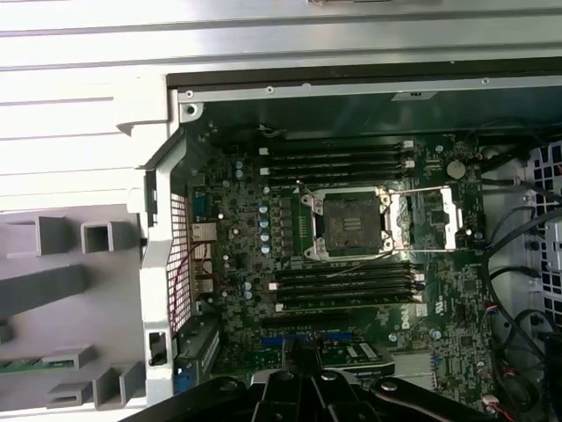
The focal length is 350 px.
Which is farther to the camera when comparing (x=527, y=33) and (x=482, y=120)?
(x=527, y=33)

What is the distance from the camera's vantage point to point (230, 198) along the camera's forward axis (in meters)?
0.363

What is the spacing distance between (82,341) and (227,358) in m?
0.167

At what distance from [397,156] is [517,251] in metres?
0.174

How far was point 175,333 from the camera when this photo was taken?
22.3 centimetres

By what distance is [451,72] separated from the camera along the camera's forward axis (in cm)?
21.7

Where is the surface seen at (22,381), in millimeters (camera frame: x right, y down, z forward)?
(-273, 175, 365)

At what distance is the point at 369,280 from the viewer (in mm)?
360

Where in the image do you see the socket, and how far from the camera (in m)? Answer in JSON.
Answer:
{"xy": [351, 220], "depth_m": 0.362}

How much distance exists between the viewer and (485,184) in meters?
0.382

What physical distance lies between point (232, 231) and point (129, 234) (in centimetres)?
11.3

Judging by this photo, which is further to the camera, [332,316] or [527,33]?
[527,33]

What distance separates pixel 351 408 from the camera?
0.290 feet

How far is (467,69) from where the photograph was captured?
217 millimetres

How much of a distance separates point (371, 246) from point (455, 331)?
0.127m

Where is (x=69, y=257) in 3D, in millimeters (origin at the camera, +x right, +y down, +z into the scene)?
(-226, 44, 371)

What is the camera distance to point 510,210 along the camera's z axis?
0.383 meters

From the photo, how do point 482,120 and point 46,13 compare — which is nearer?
point 482,120
